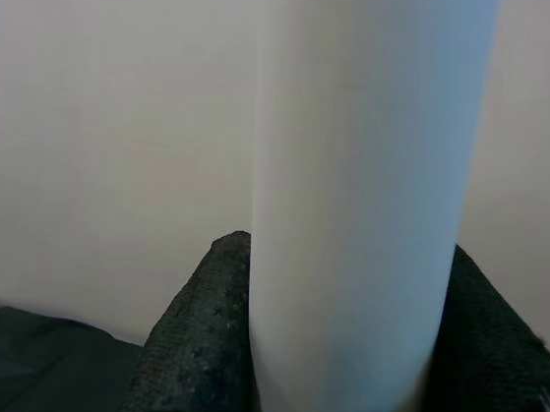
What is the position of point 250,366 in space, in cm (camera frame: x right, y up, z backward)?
(-0.4, -2.6, -6.5)

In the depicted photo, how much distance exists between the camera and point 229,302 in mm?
66

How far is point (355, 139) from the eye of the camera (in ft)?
0.177

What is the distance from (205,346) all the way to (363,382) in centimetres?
2.4

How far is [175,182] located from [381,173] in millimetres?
428

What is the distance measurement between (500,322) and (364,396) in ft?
0.079

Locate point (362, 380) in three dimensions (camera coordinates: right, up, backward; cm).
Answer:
(1.3, -2.6, -6.0)

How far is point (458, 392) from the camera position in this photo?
0.059m

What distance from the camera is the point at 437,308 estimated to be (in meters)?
0.062

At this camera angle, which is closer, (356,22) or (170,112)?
(356,22)

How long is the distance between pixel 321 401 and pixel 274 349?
0.011 meters

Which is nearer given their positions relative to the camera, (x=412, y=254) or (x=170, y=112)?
(x=412, y=254)

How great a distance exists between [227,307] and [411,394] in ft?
0.107

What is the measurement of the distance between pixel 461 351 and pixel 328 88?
0.044m

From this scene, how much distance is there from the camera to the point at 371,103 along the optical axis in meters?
0.054

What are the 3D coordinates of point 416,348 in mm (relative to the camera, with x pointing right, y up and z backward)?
(22, -22, -61)

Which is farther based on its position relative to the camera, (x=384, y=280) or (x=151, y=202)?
(x=151, y=202)

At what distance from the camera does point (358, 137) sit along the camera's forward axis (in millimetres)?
54

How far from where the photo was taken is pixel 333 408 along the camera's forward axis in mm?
61

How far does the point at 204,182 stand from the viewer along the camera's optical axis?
451mm

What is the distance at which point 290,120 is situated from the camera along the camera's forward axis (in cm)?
5.7
